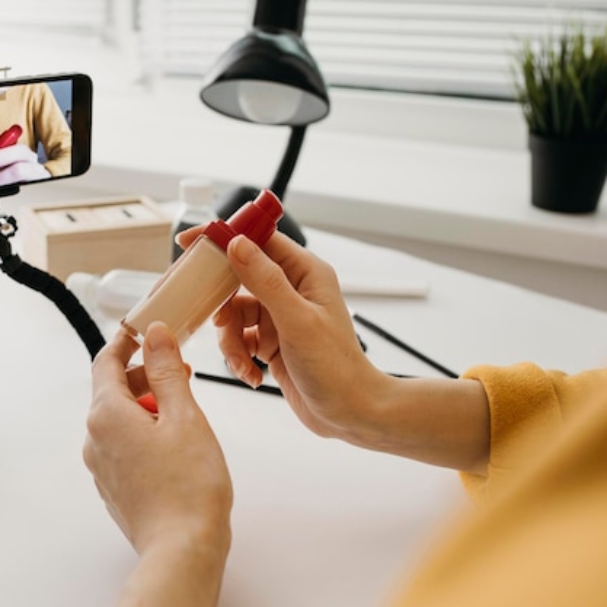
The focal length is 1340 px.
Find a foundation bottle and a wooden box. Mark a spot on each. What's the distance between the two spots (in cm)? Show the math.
Foundation bottle: pixel (204, 272), depth ≈ 79.2 cm
Wooden box: pixel (96, 236), depth ≈ 107.0 cm
Gap across the image ≈ 8.4 cm
Depth gap = 107.0 - 79.2 = 27.8 cm
Distance = sqrt(gap across the image^2 + depth gap^2) = sqrt(8.4^2 + 27.8^2) = 29.0 cm
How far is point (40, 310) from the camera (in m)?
1.074
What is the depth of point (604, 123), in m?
1.268
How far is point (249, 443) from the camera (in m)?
0.888
